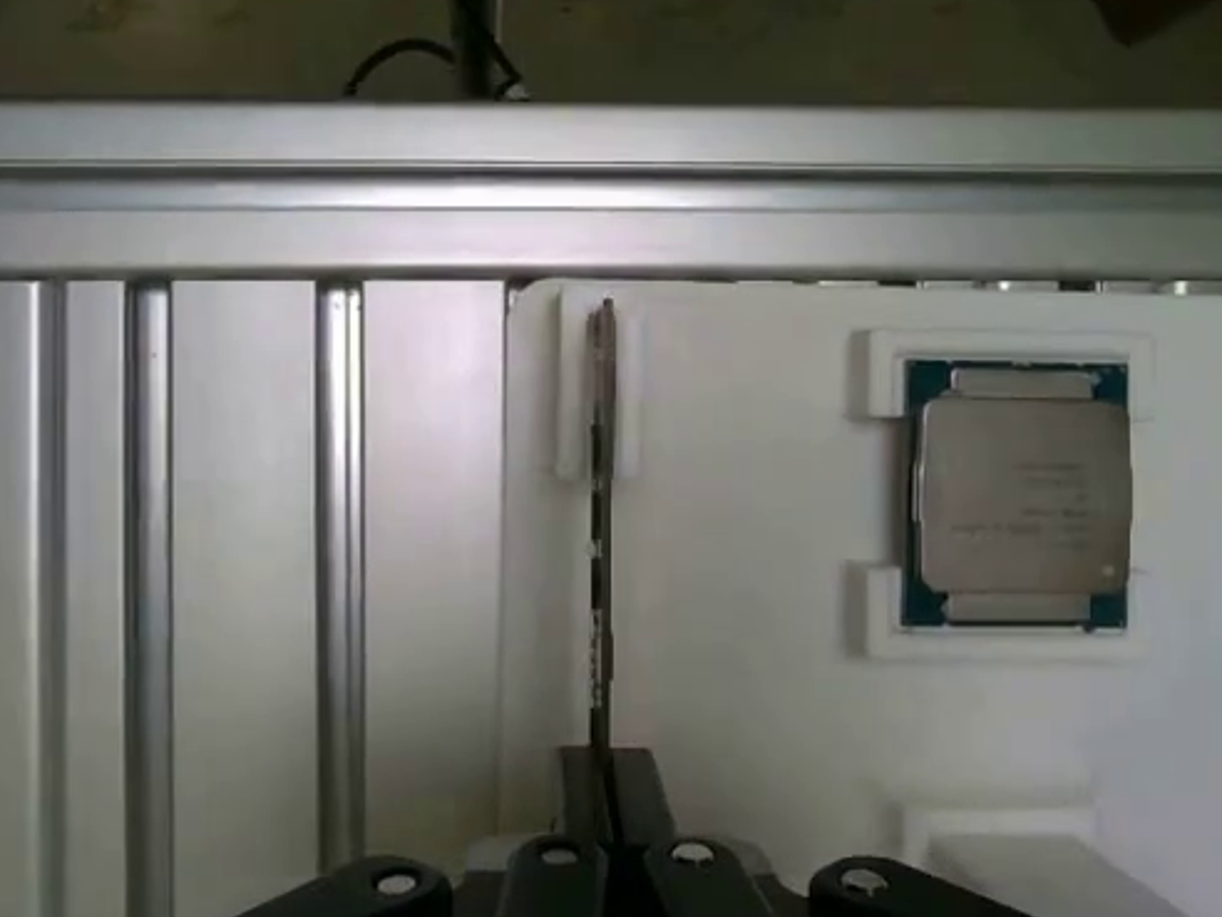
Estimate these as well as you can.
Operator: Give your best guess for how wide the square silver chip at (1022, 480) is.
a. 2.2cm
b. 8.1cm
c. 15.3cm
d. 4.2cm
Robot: d
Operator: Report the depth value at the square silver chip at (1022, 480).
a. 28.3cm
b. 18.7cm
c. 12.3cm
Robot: b
